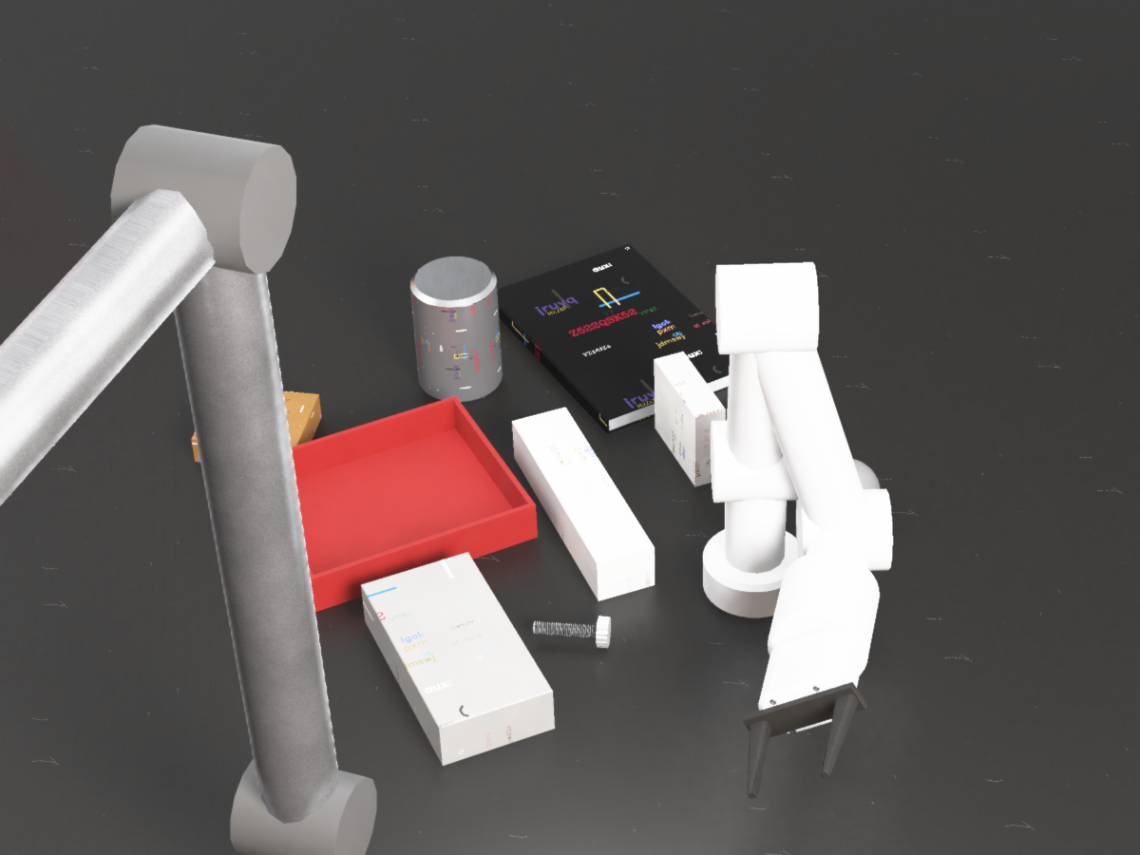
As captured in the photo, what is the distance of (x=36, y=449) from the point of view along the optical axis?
1.15 metres

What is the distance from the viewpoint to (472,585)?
6.015 ft

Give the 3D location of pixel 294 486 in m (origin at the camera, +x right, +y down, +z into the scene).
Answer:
(-0.158, 0.034, 1.373)

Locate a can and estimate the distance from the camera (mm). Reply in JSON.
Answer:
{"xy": [456, 329], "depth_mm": 2024}

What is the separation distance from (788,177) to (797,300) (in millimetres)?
749

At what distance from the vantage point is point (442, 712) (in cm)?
172.7

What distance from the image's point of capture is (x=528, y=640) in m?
1.84

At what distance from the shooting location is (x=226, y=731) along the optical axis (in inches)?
69.89

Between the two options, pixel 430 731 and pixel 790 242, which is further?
pixel 790 242

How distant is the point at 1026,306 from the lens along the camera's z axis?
2164mm

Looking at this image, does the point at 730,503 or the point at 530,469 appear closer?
the point at 730,503

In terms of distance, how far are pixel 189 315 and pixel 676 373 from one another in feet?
2.50

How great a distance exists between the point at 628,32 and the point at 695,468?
0.77 meters

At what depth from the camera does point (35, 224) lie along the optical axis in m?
2.32

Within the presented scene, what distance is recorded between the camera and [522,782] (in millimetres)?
1726

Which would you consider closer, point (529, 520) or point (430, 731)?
point (430, 731)

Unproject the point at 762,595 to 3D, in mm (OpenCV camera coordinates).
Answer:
(148, 129, 1833)

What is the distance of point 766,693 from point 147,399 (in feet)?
2.33

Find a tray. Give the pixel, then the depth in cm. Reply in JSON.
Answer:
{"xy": [404, 499], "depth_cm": 197.5}
